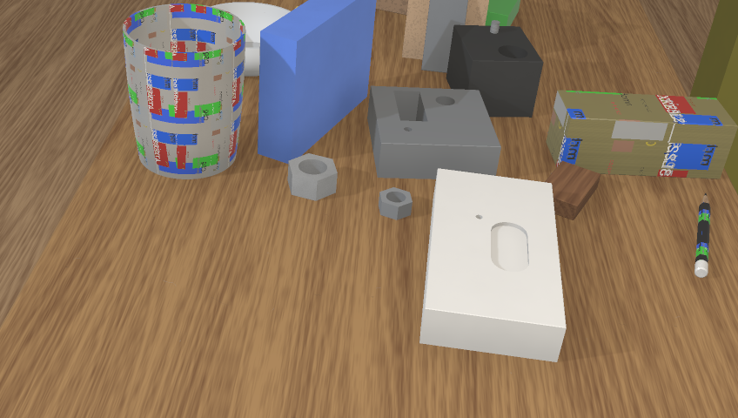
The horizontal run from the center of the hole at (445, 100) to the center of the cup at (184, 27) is 242 millimeters.
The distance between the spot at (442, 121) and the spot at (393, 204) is 118 millimeters.
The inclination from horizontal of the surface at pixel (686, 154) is 90°.
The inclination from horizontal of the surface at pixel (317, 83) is 90°.
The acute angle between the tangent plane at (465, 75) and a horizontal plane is 90°.
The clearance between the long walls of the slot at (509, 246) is 28 millimeters.
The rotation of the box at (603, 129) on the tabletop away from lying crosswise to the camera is 3°.
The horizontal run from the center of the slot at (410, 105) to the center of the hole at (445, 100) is 37 millimeters.
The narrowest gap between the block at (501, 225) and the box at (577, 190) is 5 millimeters.
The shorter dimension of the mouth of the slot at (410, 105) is 25 millimeters.
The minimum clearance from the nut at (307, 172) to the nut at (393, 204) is 39 millimeters.
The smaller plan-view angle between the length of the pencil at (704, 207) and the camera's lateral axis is 72°.
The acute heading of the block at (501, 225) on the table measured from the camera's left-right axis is 84°.
